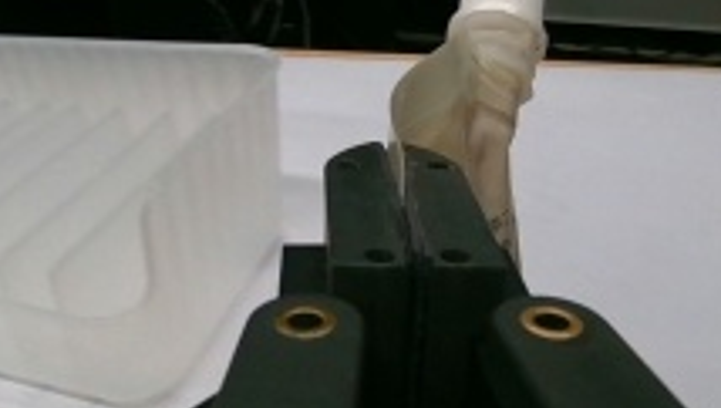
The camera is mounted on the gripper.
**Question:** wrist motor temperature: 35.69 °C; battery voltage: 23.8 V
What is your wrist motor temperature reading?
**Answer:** My wrist motor temperature reads 35.69 °C.

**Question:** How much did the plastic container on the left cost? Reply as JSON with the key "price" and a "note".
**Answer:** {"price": null, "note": "The price can't be told from the photo."}

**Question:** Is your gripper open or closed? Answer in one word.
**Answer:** Closed

**Question:** Depth reading at the spot at (170, 359)? Give it in m. Digits only.
**Answer:** 0.269

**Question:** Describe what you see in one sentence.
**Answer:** A dark gripper with two brass-ringed holes is in front of a crumpled, translucent beige item with a white top, with a translucent white plastic container to the left on a white surface.

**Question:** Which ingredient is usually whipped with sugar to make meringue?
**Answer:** Egg whites

